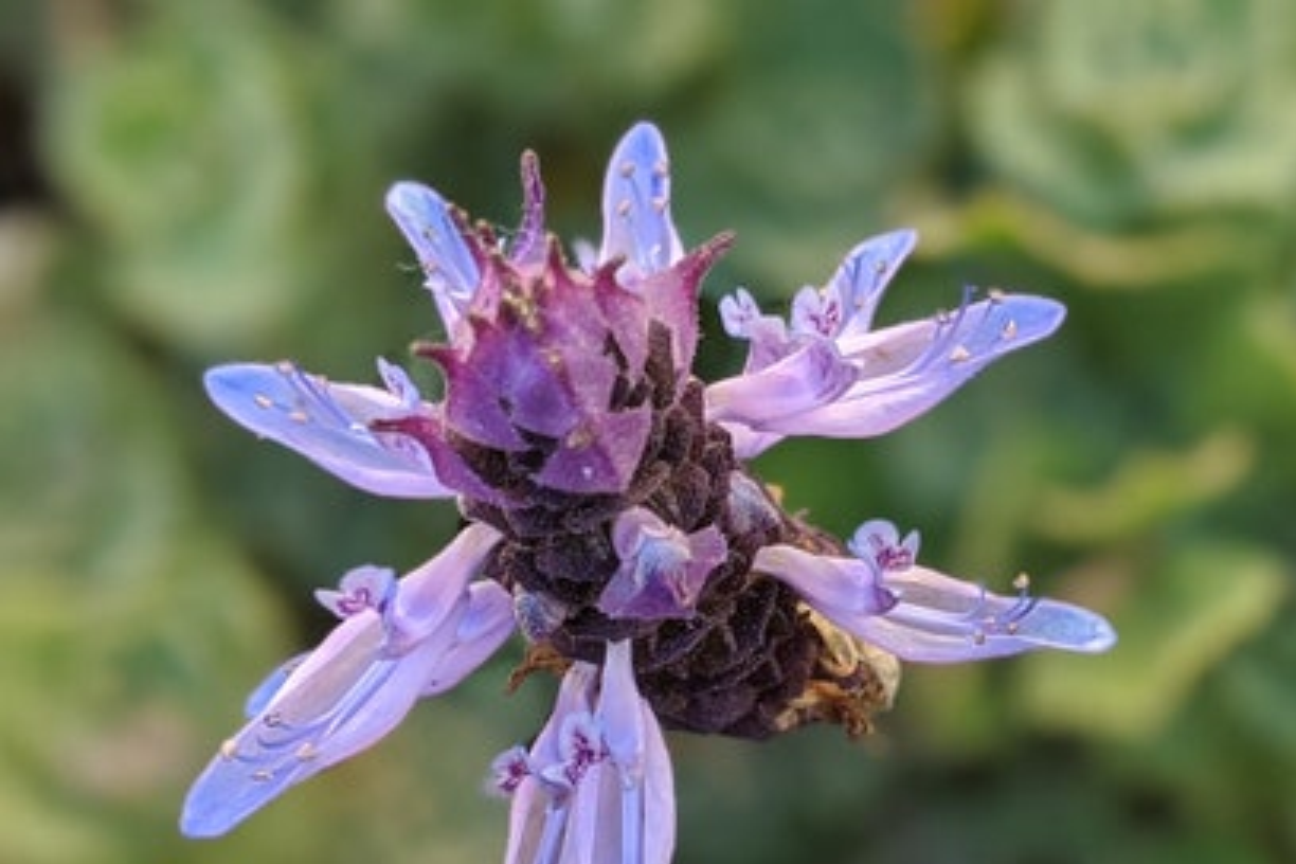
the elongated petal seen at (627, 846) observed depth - 21.7cm.
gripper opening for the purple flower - 5.3cm.
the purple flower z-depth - 20.0cm.
